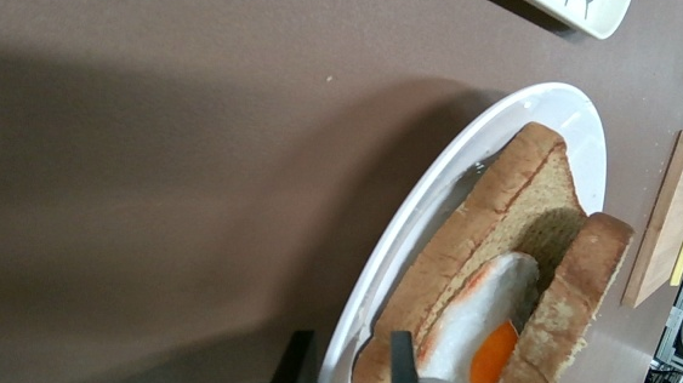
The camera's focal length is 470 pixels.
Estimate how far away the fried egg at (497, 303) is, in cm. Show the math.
Actual size ≈ 6.4 cm
Endpoints: (447, 382), (528, 256)
Size in the image = √((528 − 447)² + (382 − 256)²) = 150 px
Distance from the camera = focal length × actual size / size in the image = 470 × 6.4 / 150 = 20.1 cm
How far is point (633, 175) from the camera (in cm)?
46.8
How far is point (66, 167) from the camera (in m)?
0.097
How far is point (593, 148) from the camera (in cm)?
23.7
